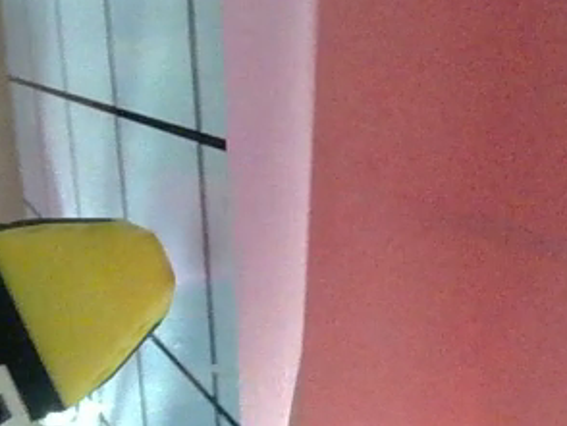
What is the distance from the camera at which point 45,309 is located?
22.3cm

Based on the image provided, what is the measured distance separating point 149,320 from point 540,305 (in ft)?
0.397

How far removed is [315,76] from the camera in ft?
0.603

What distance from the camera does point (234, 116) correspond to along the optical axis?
22.9 centimetres

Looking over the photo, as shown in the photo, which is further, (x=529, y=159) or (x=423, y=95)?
(x=423, y=95)

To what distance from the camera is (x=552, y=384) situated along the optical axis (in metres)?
0.130

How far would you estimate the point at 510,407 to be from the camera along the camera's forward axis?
5.51 inches

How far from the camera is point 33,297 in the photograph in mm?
223

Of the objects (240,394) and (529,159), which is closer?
(529,159)

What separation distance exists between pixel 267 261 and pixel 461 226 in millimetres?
90

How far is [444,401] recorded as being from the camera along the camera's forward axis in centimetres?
15.8

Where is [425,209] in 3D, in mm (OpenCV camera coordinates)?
(28, -1, 154)

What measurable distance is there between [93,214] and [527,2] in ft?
1.070

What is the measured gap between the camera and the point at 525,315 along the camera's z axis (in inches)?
5.22

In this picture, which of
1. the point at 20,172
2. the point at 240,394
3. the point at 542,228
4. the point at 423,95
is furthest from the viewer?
the point at 20,172

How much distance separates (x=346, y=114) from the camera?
0.572ft

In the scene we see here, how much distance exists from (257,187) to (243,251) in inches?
0.99

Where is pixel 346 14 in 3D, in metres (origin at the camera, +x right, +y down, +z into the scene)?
(0.014, -0.044, 0.168)

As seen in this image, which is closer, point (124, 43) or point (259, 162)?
point (259, 162)

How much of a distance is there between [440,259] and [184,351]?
0.587 ft

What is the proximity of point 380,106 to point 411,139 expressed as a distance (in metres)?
0.012

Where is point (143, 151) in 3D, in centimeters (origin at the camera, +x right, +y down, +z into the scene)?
(-5.8, -2.6, 31.6)

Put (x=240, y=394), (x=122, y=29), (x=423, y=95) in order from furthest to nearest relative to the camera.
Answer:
1. (x=122, y=29)
2. (x=240, y=394)
3. (x=423, y=95)
